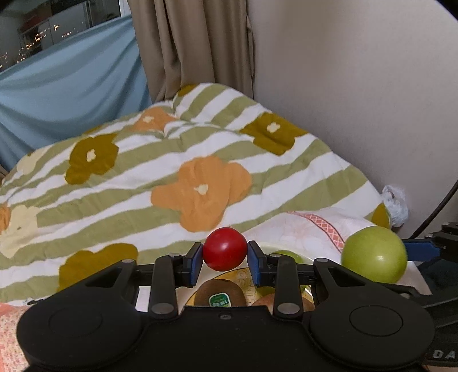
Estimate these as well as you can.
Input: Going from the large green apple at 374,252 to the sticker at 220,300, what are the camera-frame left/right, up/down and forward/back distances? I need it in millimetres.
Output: left 105, then down 53, then forward 59
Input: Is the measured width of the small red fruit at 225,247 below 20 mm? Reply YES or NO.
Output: NO
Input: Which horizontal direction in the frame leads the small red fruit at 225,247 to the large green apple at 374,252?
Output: right
